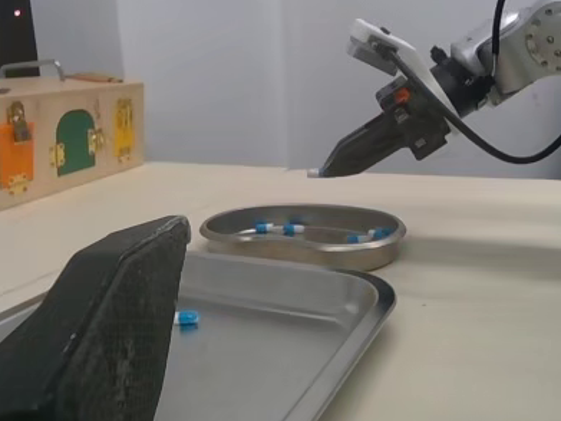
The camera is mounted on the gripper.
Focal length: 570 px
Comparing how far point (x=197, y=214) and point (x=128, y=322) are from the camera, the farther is point (x=197, y=214).
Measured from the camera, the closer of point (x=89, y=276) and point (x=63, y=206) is point (x=89, y=276).
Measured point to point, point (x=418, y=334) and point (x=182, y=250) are 0.244 m apart.
